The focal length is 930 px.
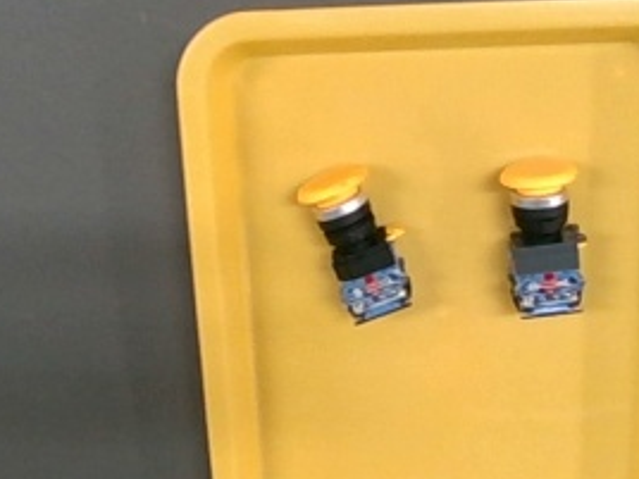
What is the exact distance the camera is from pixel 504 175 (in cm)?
47.7

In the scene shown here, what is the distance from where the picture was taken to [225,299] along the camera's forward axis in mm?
501

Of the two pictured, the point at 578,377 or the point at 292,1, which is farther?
the point at 578,377

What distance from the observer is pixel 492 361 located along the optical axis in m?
0.526

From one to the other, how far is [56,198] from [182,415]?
14.7 centimetres

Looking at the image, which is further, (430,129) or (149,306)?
(149,306)

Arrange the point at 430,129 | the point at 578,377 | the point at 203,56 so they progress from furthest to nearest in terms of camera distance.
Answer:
1. the point at 578,377
2. the point at 430,129
3. the point at 203,56

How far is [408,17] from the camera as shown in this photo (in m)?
0.455

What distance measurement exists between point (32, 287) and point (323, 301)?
0.553ft

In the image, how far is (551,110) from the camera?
1.598 ft

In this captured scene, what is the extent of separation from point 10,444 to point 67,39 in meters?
0.248

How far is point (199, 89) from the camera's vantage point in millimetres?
467

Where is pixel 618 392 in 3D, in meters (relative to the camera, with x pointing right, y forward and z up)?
(0.171, 0.527, -0.087)

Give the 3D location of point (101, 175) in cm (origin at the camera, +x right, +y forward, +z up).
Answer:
(-12.1, 51.2, 3.6)

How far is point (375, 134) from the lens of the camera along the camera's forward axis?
495mm

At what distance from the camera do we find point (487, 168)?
19.57 inches

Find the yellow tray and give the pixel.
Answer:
[456, 465]

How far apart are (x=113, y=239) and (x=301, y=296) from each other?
0.111m
